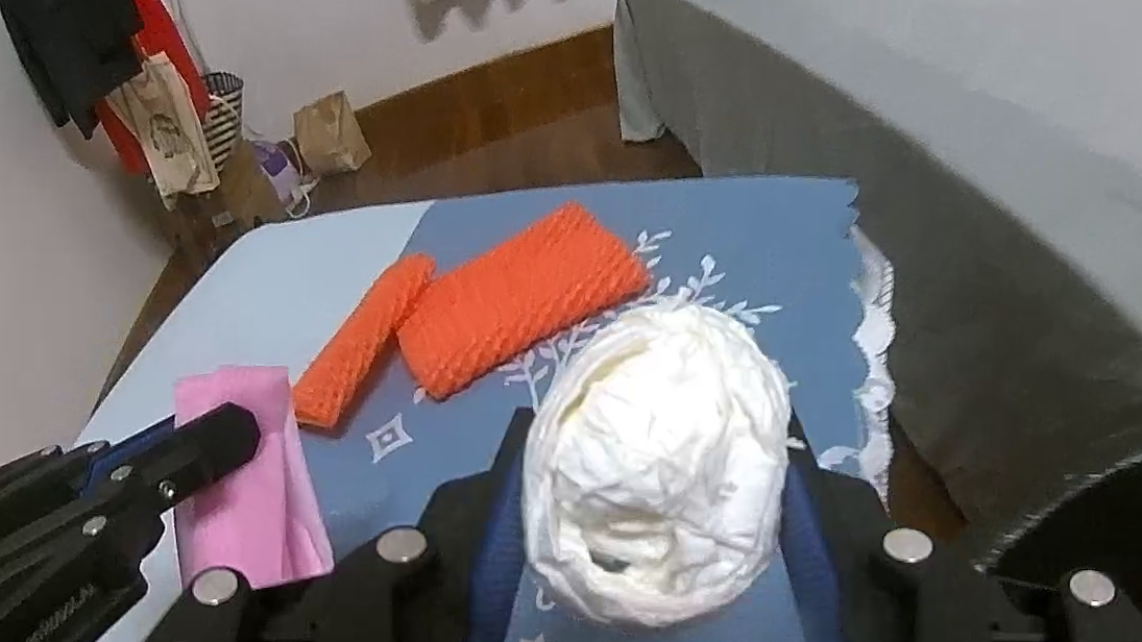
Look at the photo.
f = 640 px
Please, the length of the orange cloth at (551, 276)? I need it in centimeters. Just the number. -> 14.4
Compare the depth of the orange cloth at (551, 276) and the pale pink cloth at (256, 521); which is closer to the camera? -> pale pink cloth
